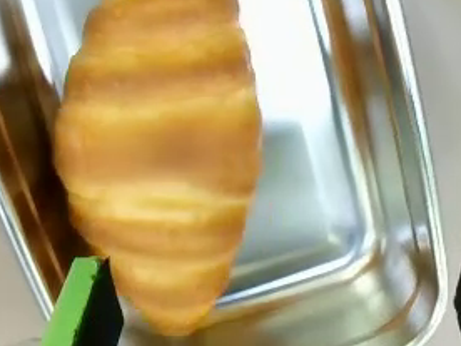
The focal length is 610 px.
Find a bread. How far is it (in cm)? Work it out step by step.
Pixel: (161, 114)
Endpoints: (55, 123), (261, 123)
Size in the image = 261 - 55 = 206 px
Physical size ≈ 6.5 cm
Depth = focal length * physical size / size in the image = 610 * 6.5 / 206 = 19.2 cm
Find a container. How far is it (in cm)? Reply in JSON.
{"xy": [410, 198], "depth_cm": 19.0}
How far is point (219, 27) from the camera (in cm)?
18.2
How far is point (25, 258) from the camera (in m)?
0.174
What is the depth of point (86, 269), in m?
0.128
